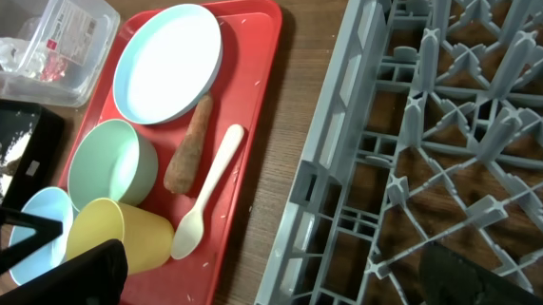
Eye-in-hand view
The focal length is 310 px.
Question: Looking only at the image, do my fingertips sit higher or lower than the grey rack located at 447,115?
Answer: lower

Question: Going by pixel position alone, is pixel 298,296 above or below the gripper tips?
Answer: below

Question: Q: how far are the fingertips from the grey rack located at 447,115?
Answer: 8.3 in

